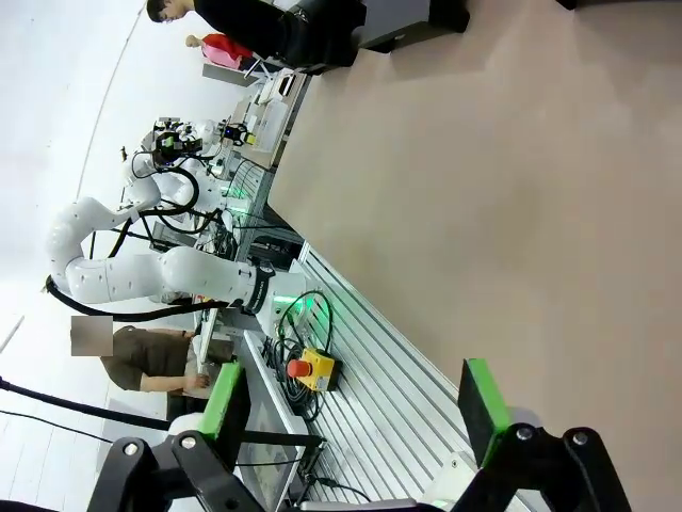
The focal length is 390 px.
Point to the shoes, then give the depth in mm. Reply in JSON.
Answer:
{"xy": [452, 15], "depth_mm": 448}

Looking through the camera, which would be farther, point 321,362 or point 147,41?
point 147,41

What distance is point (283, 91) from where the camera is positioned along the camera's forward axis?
1899 mm

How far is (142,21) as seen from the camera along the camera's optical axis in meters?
3.652

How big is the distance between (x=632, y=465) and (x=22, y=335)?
4336mm

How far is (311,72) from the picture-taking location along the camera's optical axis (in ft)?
3.130

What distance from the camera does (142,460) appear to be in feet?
0.302

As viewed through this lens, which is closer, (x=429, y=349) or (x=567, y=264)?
(x=567, y=264)

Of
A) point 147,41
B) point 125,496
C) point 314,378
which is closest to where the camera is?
point 125,496

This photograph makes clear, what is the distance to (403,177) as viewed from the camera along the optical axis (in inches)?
20.45

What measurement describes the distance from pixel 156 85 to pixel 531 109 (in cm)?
483.8

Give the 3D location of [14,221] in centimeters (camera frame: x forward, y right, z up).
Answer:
(366.0, -421.1, 54.5)

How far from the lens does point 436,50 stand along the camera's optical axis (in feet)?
1.688

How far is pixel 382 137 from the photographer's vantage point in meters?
0.603

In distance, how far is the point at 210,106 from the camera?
14.127 feet

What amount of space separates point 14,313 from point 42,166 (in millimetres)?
1823

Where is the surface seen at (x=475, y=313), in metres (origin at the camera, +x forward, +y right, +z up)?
(0.351, 0.127, -0.047)

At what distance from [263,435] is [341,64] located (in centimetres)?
80.1
